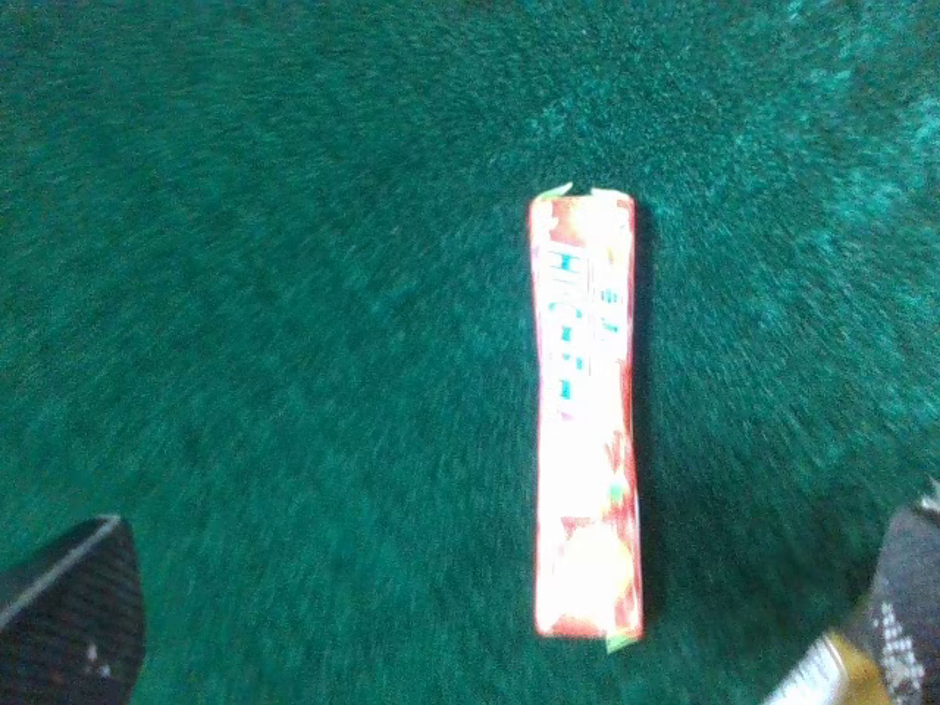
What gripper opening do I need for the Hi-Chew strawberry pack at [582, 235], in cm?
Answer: 2.6 cm
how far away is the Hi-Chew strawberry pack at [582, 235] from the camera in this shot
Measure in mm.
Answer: 258 mm
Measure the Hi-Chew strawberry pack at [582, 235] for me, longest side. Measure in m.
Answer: 0.124 m
